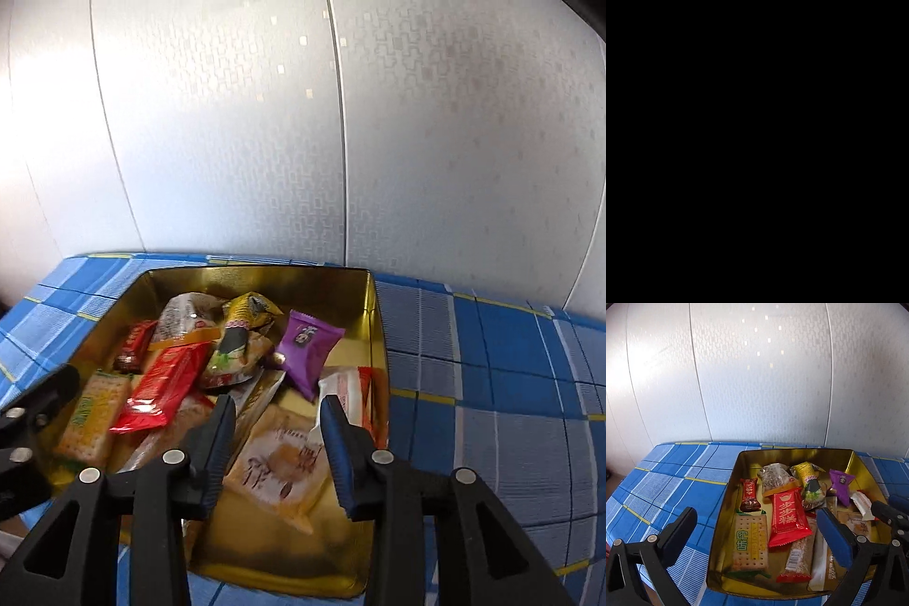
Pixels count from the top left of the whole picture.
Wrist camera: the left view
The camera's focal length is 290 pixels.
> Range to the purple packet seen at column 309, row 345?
About 10 inches.
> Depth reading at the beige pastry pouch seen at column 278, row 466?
Maybe 7 inches.
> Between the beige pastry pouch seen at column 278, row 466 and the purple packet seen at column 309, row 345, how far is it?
Straight line: 4 inches.
